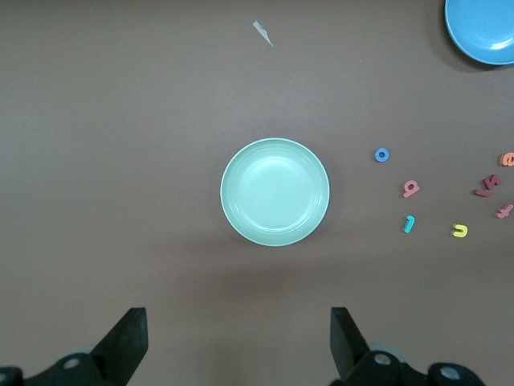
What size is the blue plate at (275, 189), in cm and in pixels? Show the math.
Actual size ≈ 19.6 cm
Edges: (220, 192), (328, 192)
Size in pixels = 328 − 220 = 108 px
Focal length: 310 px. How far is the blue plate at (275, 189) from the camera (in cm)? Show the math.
Distance = focal length × actual size / size in pixels = 310 × 19.6 / 108 = 56.3 cm
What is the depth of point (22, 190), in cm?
59.8
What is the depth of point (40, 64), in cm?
56.9
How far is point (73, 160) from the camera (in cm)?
58.9
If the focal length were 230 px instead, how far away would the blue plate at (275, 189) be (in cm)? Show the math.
Distance = focal length × actual size / size in pixels = 230 × 19.6 / 108 = 41.7 cm
